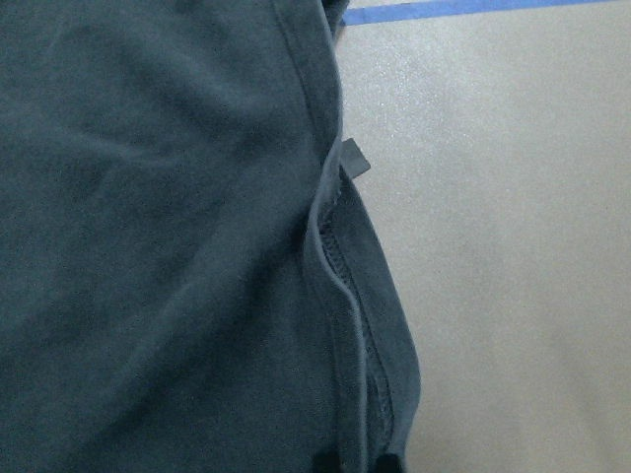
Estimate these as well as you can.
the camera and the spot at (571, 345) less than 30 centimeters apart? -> Yes
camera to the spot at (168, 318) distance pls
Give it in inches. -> 6.4 inches
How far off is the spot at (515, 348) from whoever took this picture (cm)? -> 17.4 centimeters
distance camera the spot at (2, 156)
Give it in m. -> 0.189 meters
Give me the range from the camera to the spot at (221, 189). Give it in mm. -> 180 millimeters
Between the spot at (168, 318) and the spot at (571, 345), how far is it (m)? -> 0.151 meters
